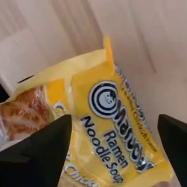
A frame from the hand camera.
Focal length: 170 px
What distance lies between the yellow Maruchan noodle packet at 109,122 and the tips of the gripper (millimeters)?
6 millimeters.
